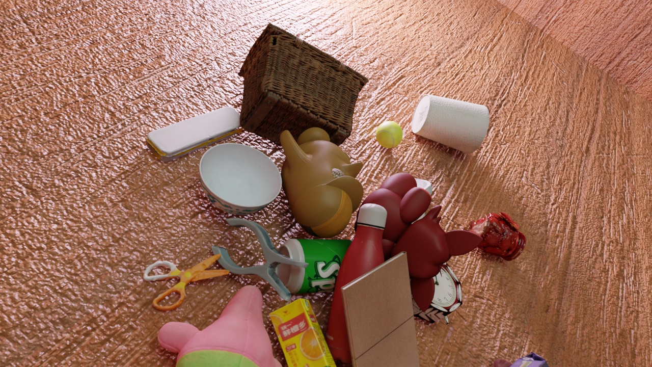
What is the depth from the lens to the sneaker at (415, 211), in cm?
97.4
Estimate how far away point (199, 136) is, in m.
0.89
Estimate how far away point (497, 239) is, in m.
0.97
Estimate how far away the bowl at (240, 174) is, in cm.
82.5
